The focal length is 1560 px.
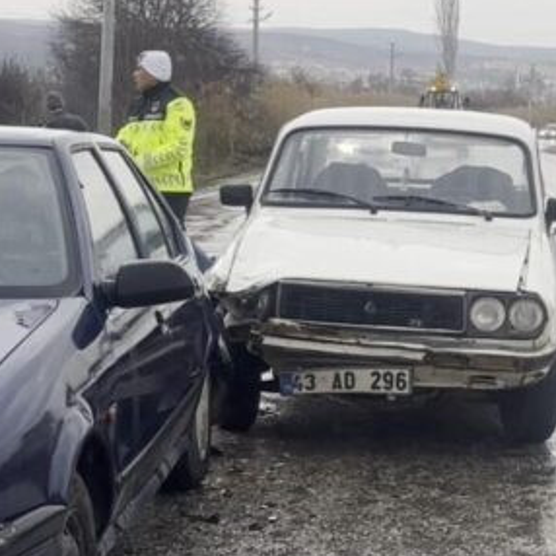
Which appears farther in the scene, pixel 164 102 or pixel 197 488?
pixel 164 102

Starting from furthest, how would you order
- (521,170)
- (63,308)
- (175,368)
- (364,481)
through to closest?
1. (521,170)
2. (364,481)
3. (175,368)
4. (63,308)

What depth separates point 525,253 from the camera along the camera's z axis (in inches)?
300

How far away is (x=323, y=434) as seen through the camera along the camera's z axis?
25.6 feet

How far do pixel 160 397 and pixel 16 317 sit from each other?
1.06m

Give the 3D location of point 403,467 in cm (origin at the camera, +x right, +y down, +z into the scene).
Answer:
(57, 86, 710)

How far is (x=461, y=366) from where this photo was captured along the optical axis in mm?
6963

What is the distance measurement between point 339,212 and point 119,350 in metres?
3.60

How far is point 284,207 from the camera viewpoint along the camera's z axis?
8.57 m

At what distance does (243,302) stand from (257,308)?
8cm

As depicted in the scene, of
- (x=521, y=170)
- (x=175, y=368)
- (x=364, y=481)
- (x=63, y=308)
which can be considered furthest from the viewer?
(x=521, y=170)

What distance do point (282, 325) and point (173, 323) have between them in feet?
4.33

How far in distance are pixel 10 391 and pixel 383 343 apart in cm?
330

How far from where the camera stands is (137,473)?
5044mm

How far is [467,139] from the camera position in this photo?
8966mm

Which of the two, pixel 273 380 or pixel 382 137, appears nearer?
pixel 273 380

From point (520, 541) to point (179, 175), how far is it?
5.13 metres

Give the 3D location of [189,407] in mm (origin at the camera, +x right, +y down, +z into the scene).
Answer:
(-343, 503, 6139)

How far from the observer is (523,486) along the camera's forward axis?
6.73m

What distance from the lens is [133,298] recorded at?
490 centimetres

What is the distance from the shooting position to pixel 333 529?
5997 millimetres

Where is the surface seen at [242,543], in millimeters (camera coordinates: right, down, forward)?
(-131, 976, 5796)

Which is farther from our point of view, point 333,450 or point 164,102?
point 164,102
